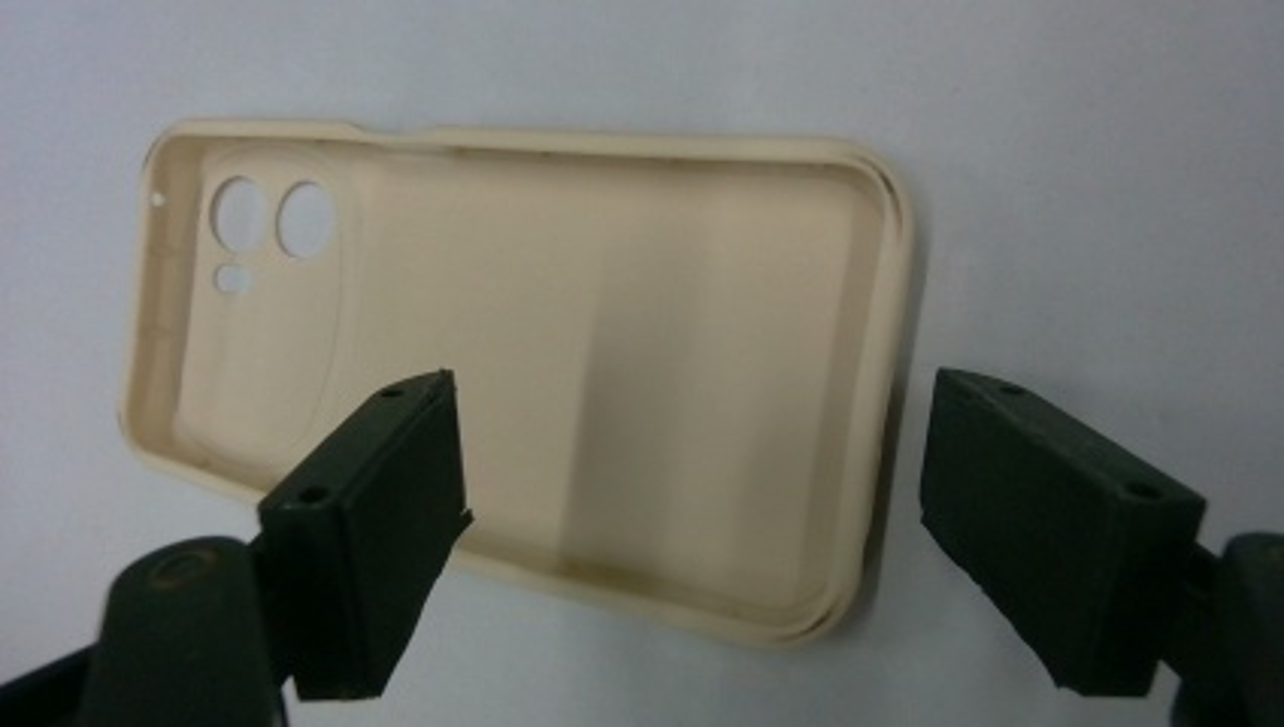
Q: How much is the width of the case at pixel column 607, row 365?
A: 8.8 cm
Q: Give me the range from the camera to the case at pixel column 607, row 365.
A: 12.7 cm
